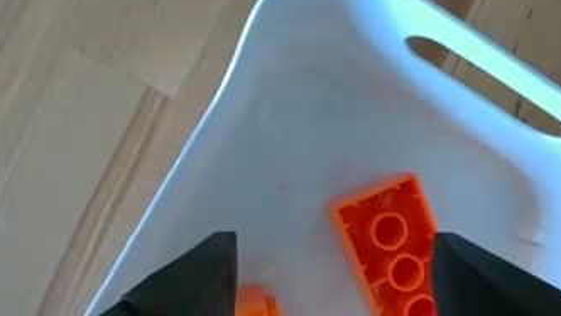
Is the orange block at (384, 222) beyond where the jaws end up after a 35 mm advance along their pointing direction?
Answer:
yes
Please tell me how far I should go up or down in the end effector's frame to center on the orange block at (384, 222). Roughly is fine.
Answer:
Move 0.03 m down.
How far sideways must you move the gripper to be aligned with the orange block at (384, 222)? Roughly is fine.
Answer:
0.02 m right, more or less.
